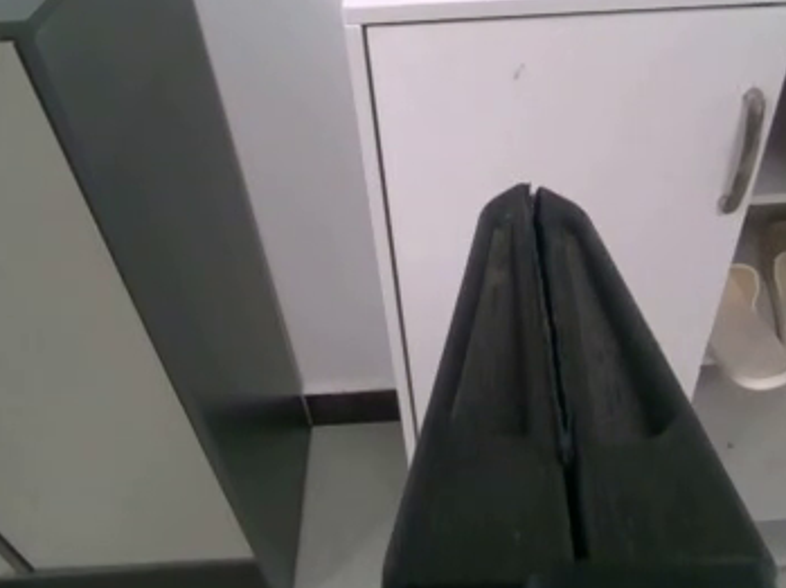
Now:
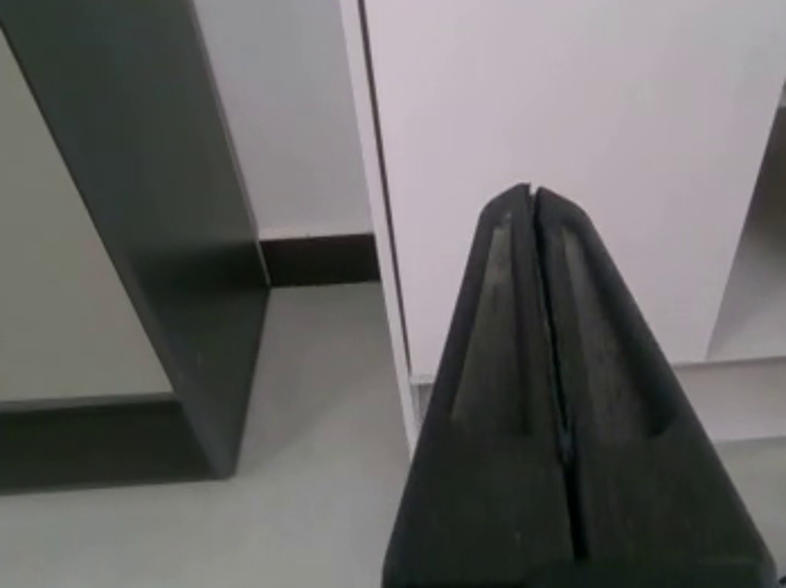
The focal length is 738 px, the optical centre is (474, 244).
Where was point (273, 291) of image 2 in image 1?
[314, 430]
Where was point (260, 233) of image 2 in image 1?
[304, 388]
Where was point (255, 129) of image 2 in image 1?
[305, 320]
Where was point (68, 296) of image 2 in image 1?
[185, 504]
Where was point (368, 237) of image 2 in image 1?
[391, 389]
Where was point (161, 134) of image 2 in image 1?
[245, 367]
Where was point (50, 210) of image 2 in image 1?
[181, 460]
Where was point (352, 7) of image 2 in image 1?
[400, 359]
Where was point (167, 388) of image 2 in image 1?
[248, 553]
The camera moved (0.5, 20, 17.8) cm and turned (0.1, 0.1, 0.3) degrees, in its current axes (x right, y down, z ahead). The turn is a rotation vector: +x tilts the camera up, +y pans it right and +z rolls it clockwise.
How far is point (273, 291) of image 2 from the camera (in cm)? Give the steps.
Same point in image 1: (314, 430)
Lens distortion: small
With the camera's turn undone = (314, 430) rotated by (-0.1, -0.1, -0.3) degrees = (314, 432)
Shift in y = 432 - 291 = 141 px
Pixels from centre = 432 - 244 = 188 px
Depth = (focal length * move down - pixels from centre * move ahead) / shift = (738 * 20 - 188 * 17.8) / 141 = (14760 - 3346.4) / 141 = 11413.6 / 141 = 80.9 cm
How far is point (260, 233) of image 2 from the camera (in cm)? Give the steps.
Same point in image 1: (304, 388)
Lens distortion: small
With the camera's turn undone = (304, 388) rotated by (-0.1, -0.1, -0.3) degrees = (303, 390)
Shift in y = 390 - 233 = 157 px
Pixels from centre = 390 - 244 = 146 px
Depth = (focal length * move down - pixels from centre * move ahead) / shift = (738 * 20 - 146 * 17.8) / 157 = (14760 - 2598.8) / 157 = 12161.2 / 157 = 77.5 cm
